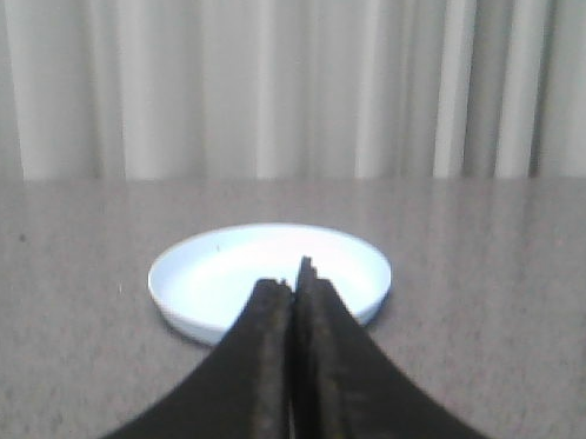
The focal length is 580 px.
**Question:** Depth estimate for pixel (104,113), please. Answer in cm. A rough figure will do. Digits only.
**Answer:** 73

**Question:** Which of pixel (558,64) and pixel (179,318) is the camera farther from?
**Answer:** pixel (558,64)

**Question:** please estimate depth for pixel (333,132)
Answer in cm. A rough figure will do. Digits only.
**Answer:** 76

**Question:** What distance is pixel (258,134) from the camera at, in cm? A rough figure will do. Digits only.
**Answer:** 74

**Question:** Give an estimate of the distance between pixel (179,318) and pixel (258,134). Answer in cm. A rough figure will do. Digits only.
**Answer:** 40

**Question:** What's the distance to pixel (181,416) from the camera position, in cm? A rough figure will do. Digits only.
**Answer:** 7

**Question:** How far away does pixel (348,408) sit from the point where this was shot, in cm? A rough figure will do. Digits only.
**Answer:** 7

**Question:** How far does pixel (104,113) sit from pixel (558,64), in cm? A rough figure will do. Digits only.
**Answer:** 60

